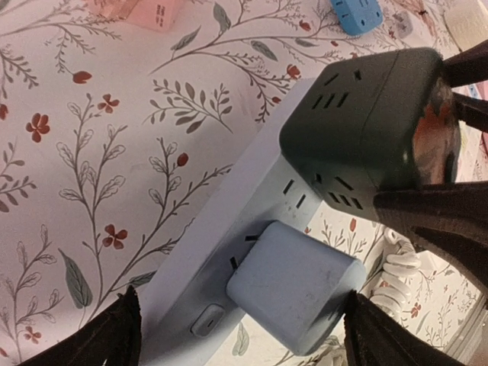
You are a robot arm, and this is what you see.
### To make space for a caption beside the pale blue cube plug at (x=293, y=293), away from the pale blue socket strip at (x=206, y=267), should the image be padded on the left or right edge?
right

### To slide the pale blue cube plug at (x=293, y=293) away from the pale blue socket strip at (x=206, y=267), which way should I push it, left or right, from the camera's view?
right

